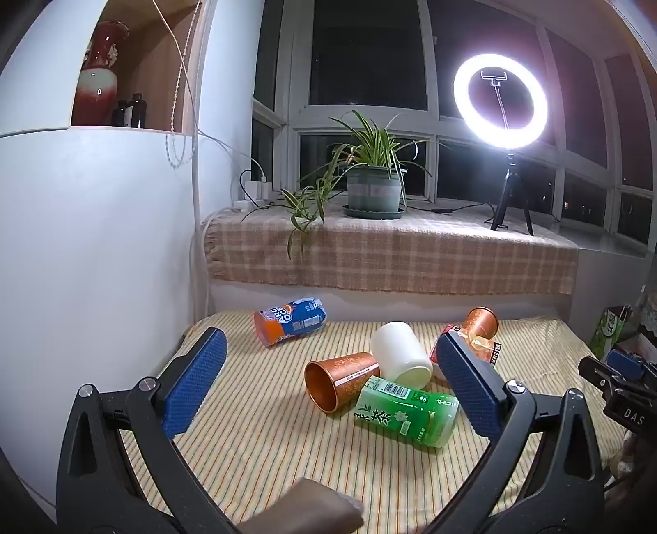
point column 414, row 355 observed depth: 30.1 centimetres.
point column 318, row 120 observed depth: 106.5 centimetres.
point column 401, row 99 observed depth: 99.6 centimetres.
